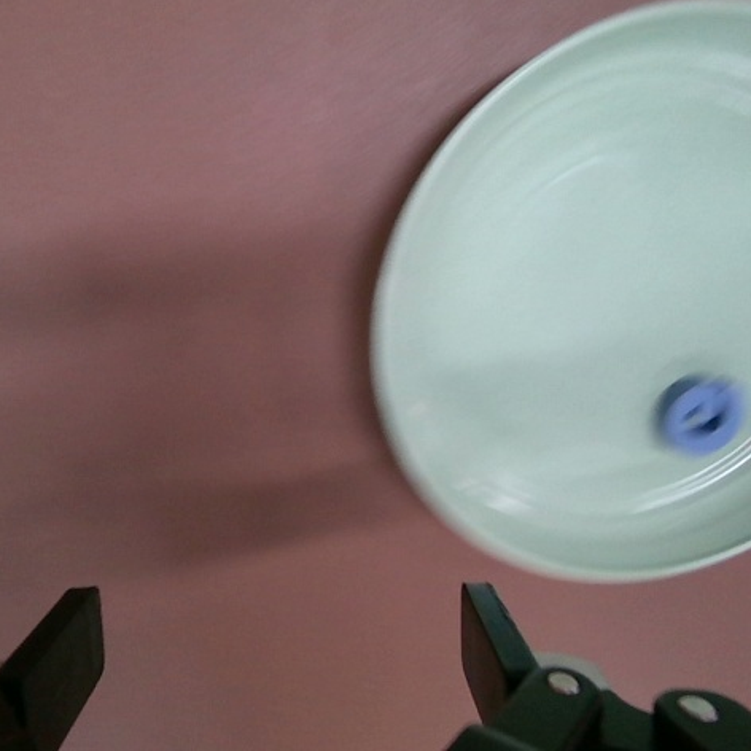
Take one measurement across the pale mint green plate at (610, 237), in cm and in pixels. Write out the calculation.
Physical size ≈ 19.4 cm
Opposite edges: (600, 23), (600, 579)
Size in the image = 579 - 23 = 556 px
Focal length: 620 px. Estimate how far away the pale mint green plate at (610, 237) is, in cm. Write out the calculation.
Distance from the camera = focal length · physical size / size in the image = 620 · 19.4 / 556 = 21.6 cm
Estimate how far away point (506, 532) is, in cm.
23.5
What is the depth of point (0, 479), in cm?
23.8
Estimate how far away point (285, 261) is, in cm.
21.9
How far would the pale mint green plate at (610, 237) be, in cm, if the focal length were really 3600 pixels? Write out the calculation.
Distance from the camera = focal length · physical size / size in the image = 3600 · 19.4 / 556 = 125.6 cm
